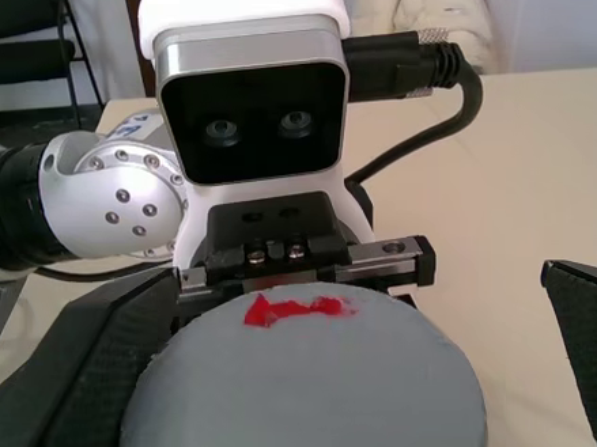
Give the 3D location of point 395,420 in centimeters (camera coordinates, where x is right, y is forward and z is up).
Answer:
(1.2, 6.8, -2.5)

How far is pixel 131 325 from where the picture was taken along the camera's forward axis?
75 millimetres

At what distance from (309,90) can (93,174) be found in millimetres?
131

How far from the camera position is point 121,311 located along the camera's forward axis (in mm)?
74

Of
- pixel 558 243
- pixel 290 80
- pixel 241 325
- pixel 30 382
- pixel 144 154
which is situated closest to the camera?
pixel 30 382

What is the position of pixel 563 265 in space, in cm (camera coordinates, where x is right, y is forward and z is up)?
(4.8, 9.4, -0.8)

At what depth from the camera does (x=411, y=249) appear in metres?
0.14

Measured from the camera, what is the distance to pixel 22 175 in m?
0.23

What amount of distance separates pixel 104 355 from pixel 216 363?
0.057 ft

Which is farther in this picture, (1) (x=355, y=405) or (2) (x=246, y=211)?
(2) (x=246, y=211)

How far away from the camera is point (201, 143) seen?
133 mm

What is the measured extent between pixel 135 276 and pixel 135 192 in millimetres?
143

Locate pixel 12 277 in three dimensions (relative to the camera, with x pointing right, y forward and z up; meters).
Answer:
(-0.136, 0.260, -0.026)

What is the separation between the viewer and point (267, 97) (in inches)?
4.82

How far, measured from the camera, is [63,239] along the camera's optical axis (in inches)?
9.21

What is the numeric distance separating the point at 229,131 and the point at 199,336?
6.1 centimetres

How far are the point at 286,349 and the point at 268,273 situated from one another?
0.06m

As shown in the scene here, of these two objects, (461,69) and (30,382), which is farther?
(461,69)

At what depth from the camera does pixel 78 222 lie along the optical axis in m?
0.23

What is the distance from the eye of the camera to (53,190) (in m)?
0.23

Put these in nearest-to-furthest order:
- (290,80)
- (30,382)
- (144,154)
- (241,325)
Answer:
(30,382)
(241,325)
(290,80)
(144,154)

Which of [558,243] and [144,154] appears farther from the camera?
[558,243]
